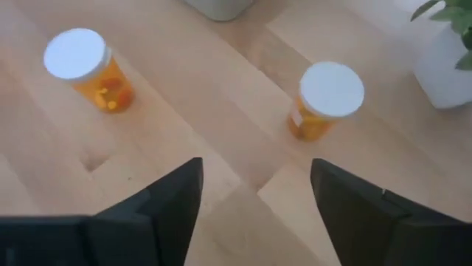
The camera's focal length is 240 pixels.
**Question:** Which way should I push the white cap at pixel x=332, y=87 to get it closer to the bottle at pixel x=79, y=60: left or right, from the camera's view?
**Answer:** left

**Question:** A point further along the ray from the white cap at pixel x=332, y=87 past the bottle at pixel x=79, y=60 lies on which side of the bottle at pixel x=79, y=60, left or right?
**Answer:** left

